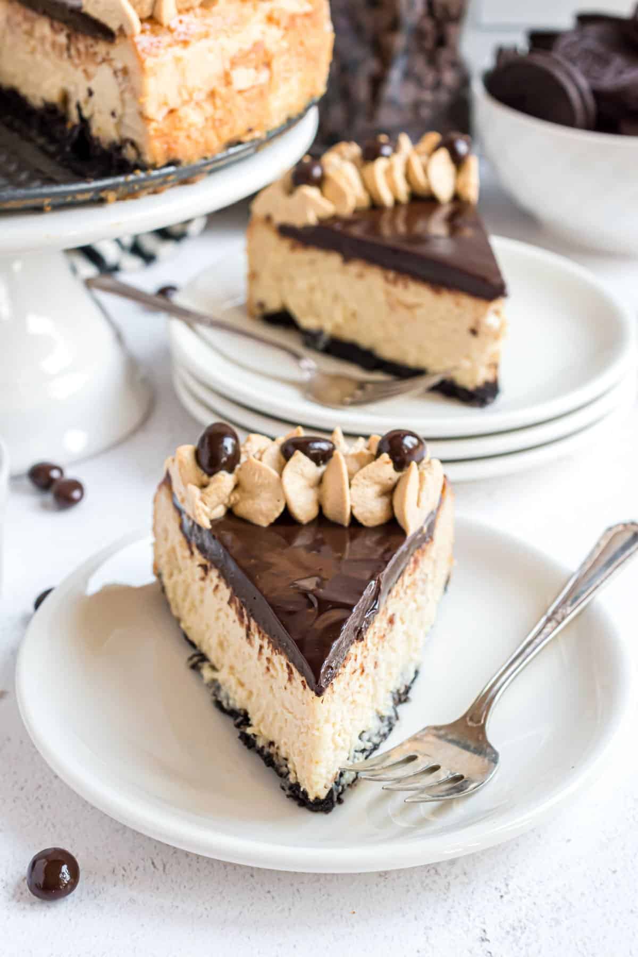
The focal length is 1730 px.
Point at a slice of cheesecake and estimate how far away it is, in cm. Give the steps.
Location: (306, 588)
Edges: (292, 435), (326, 808)
Apparent size = √((326 − 292)² + (808 − 435)²) = 375 px
Physical size ≈ 10.3 cm
Distance from the camera = focal length × physical size ÷ apparent size = 1730 × 10.3 ÷ 375 = 47.5 cm
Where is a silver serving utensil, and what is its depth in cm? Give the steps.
Location: (309, 368)
Edges: (85, 282), (433, 387)
Apparent size = √((433 − 85)² + (387 − 282)²) = 363 px
Physical size ≈ 13.0 cm
Distance from the camera = focal length × physical size ÷ apparent size = 1730 × 13.0 ÷ 363 = 62.0 cm
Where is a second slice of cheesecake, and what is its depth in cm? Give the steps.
Location: (384, 261)
Edges: (278, 181), (500, 349)
Apparent size = √((500 − 278)² + (349 − 181)²) = 278 px
Physical size ≈ 10.5 cm
Distance from the camera = focal length × physical size ÷ apparent size = 1730 × 10.5 ÷ 278 = 65.3 cm
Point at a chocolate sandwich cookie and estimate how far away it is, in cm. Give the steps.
Location: (544, 89)
Edges: (494, 69), (595, 109)
Apparent size = √((595 − 494)² + (109 − 69)²) = 109 px
Physical size ≈ 4.6 cm
Distance from the camera = focal length × physical size ÷ apparent size = 1730 × 4.6 ÷ 109 = 73.0 cm
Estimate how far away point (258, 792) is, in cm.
45.0
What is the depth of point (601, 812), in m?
0.458
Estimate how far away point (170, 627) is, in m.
0.502
